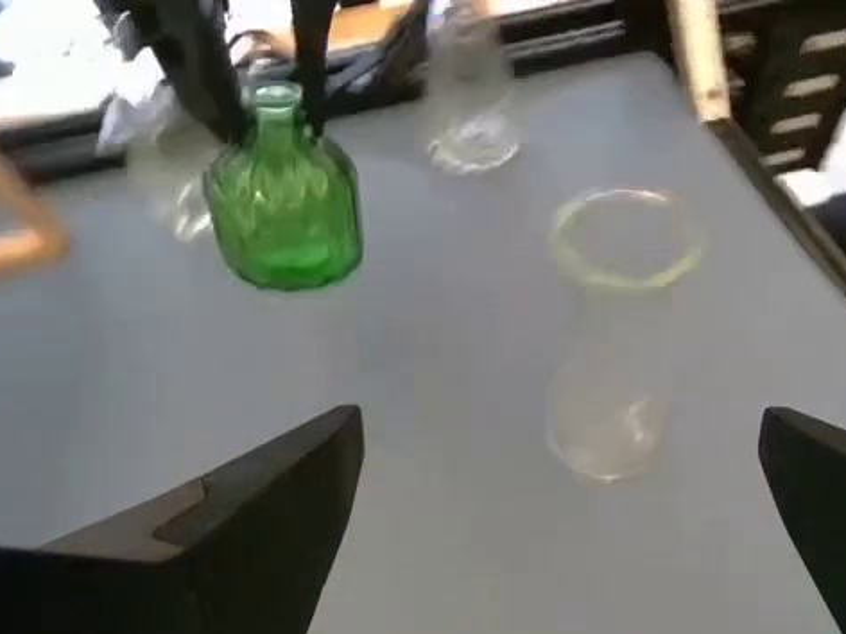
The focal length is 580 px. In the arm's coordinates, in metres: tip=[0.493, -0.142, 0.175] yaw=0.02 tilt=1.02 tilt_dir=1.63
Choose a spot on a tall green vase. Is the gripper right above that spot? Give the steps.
Tall green vase: pixel (282, 179)
Going straight down, the gripper lands at: (557, 625)
Error right in the picture ≈ -0.104 m
Error up in the picture ≈ 0.142 m
Picture right, in the arm's axes = (cos(yaw), sin(yaw)) = (cos(0.02), sin(0.02)) = (1.000, 0.020)
Picture up, in the arm's axes = (-sin(yaw), cos(yaw)) = (-0.020, 1.000)
Move = error right × picture right + error up × picture up = -0.104 × (1.000, 0.020) + 0.142 × (-0.020, 1.000) = (-0.107, 0.140) m
New position = tip + move = (0.493, -0.142) + (-0.107, 0.140) = (0.386, -0.002) m
Distance to move = √((-0.107)² + 0.140²) = 0.176 m
Lined up (within 0.02 m)? 0.176 ≥ 0.02, so no
